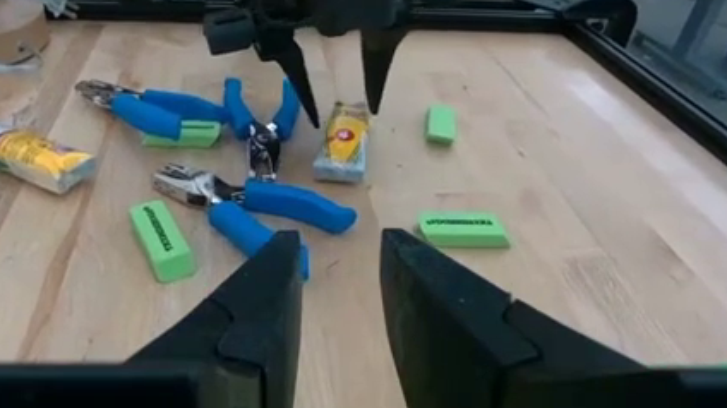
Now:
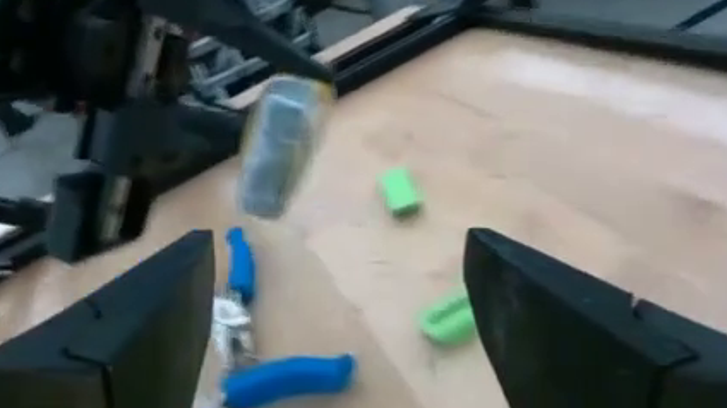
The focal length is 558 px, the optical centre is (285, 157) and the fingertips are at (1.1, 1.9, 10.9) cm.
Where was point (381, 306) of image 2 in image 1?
[389, 195]
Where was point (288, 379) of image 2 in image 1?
[299, 205]
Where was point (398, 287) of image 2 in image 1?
[409, 189]
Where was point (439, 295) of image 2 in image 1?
[439, 210]
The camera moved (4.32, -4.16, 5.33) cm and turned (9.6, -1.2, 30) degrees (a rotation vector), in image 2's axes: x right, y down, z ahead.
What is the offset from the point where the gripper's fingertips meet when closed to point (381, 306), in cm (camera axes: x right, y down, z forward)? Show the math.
Same point in image 1: (389, 195)
Lens distortion: small
With the camera's turn undone = (389, 195) rotated by (-9.6, 1.2, -30) degrees = (432, 225)
Parallax in y = 225 - 306 = -81 px
Pixels from centre = 225 - 157 = 68 px
Depth = (focal length × move down - pixels from centre × move ahead) / parallax = (558 × (-4.16) - 68 × 5.33) / (-81) = (-2321.28 - 362.44) / (-81) = -2683.72 / (-81) = 33.1 cm
Right of the camera = (x - centre x) × depth / focal length = (381 - 285) × 33.1 / 558 = 5.7 cm
Down from the camera = (y - centre y) × depth / focal length = (306 - 157) × 33.1 / 558 = 8.8 cm
Offset = (right, down, depth) - fingertips = (5.7, 8.8, 33.1) - (1.1, 1.9, 10.9) = (4.6, 6.9, 22.2) cm
If I closed now, would that point be between the fingertips? no
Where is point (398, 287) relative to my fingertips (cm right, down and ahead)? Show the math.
Same point in image 1: (409, 189)
Lens distortion: small
With the camera's turn undone = (409, 189) rotated by (-9.6, 1.2, -30) degrees = (446, 209)
Parallax in y = 209 - 287 = -78 px
Pixels from centre = 209 - 157 = 52 px
Depth = (focal length × move down - pixels from centre × move ahead) / parallax = (558 × (-4.16) - 52 × 5.33) / (-78) = (-2321.28 - 277.16) / (-78) = -2598.44 / (-78) = 33.3 cm
Right of the camera = (x - centre x) × depth / focal length = (398 - 285) × 33.3 / 558 = 6.7 cm
Down from the camera = (y - centre y) × depth / focal length = (287 - 157) × 33.3 / 558 = 7.8 cm
Offset = (right, down, depth) - fingertips = (6.7, 7.8, 33.3) - (1.1, 1.9, 10.9) = (5.6, 5.9, 22.4) cm
If I closed now, would that point be between the fingertips? no
